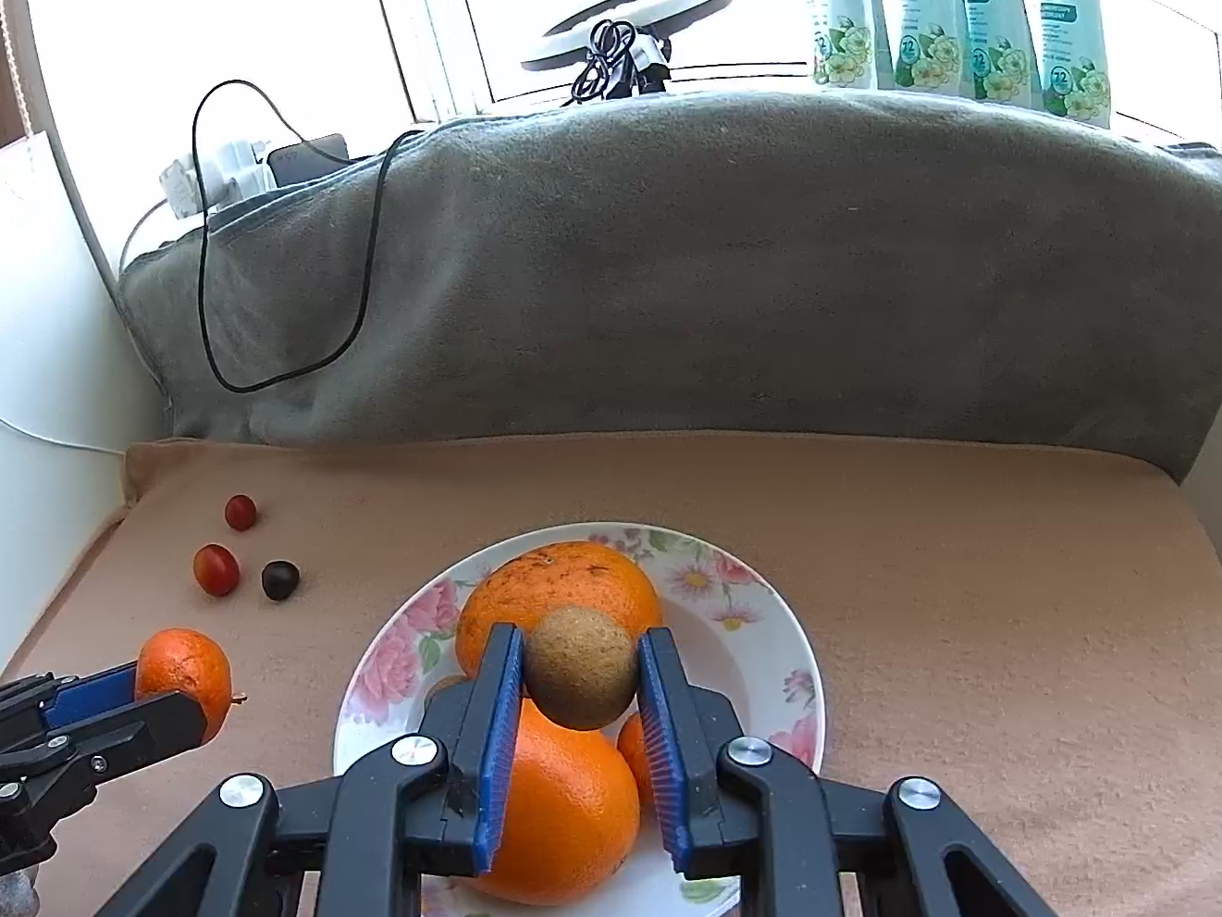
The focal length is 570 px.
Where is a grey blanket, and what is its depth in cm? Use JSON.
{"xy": [757, 262], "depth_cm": 23.1}
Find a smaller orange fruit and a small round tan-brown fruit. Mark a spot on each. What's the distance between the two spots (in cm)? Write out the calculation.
Smaller orange fruit: at (177, 659), depth ≈ 14.2 cm
Small round tan-brown fruit: at (577, 650), depth ≈ 11.2 cm
Offset in the image plane ≈ 12.6 cm
Depth offset = 14.2 - 11.2 = 3.0 cm
Total distance = √(offset in the image plane² + depth offset²) = √(12.6² + 3.0²) = 13.0 cm
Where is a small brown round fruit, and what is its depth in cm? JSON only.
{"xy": [217, 571], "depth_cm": 31.3}
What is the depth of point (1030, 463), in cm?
23.8
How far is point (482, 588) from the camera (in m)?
0.200
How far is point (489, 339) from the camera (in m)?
0.286
